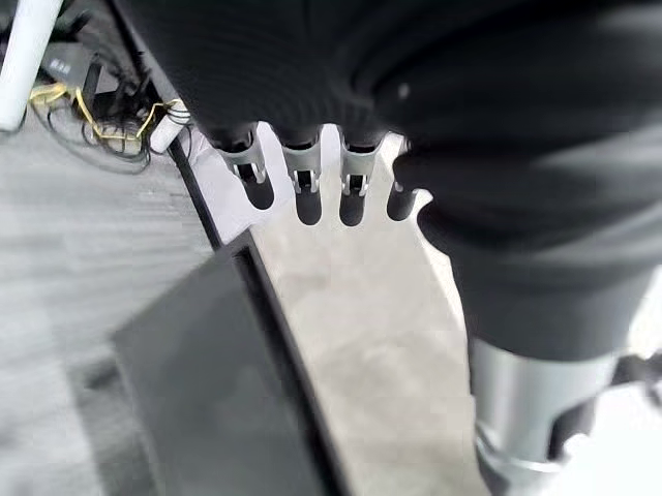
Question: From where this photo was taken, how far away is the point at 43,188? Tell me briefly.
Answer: Close to 70.6 centimeters.

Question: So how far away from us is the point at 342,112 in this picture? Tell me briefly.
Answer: Maybe 7.2 centimeters.

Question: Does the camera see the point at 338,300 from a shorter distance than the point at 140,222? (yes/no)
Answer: Yes

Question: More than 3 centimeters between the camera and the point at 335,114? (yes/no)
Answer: Yes

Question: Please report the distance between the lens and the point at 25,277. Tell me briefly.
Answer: Maybe 61.6 centimeters.

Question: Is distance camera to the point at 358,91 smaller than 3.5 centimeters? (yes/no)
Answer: No

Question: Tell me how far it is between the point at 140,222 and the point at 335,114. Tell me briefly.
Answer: 95.0 centimeters

